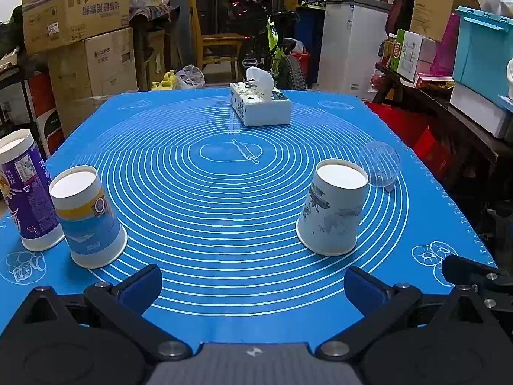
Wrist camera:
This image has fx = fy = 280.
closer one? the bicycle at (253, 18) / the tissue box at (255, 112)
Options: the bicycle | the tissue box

the tissue box

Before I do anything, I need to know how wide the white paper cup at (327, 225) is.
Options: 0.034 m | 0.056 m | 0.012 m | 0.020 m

0.056 m

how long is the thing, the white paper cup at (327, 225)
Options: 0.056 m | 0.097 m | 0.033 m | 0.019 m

0.097 m

